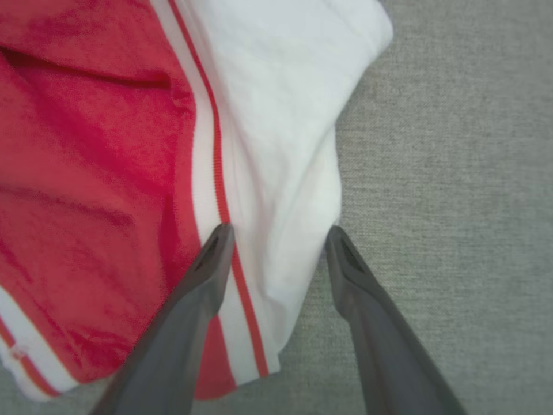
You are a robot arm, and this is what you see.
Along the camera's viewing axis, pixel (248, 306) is 4.0 inches out.
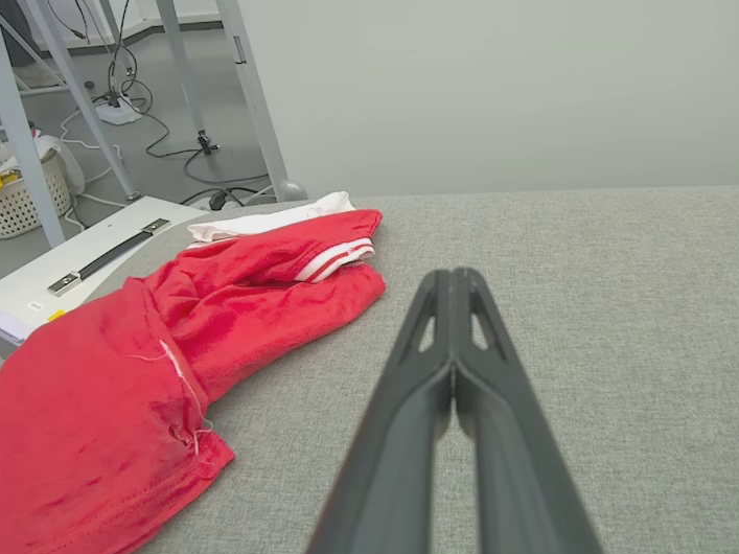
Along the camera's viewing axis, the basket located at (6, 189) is 44.2 inches out.
